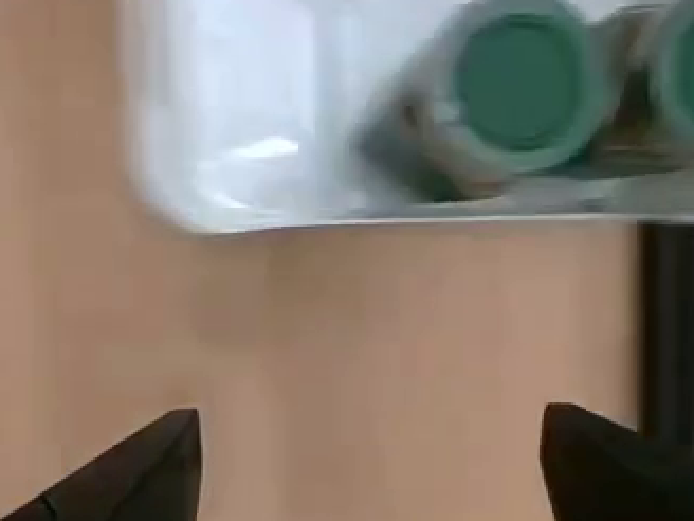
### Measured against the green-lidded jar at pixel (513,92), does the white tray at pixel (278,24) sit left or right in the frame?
left

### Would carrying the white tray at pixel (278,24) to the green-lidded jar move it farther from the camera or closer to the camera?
closer

